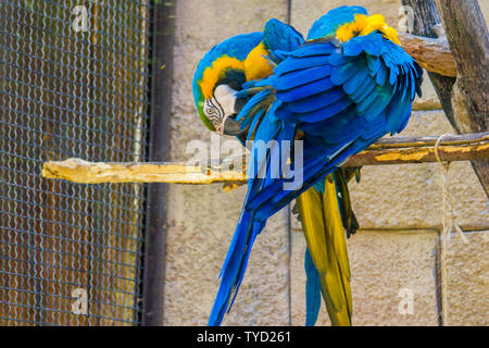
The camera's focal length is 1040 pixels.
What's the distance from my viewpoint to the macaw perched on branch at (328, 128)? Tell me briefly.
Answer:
About 2.06 metres from the camera.
